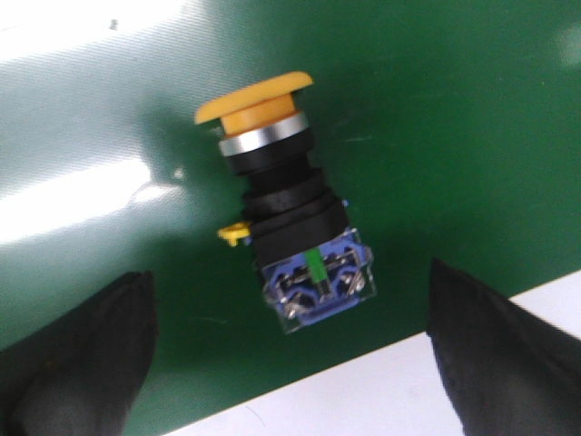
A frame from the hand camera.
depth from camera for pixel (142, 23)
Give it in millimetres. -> 145 millimetres
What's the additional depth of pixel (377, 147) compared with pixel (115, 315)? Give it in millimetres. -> 69 millimetres
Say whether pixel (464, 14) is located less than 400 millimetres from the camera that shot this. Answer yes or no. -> Yes
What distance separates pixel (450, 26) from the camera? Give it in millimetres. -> 160 millimetres
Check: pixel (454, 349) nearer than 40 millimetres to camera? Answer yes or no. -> No
